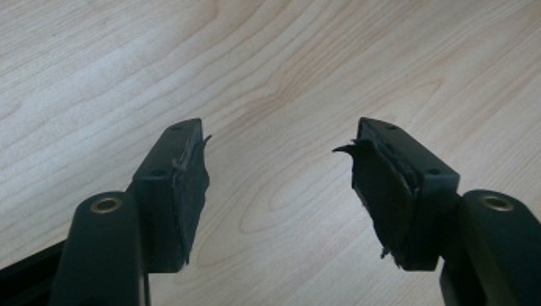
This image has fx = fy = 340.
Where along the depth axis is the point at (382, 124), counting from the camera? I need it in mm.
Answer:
108 mm
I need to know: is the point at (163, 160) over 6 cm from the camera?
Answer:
yes
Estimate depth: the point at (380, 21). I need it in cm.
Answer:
24.1 cm
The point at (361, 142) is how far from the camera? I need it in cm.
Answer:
10.8 cm
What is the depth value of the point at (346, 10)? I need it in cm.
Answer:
23.7 cm
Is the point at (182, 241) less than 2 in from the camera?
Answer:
no
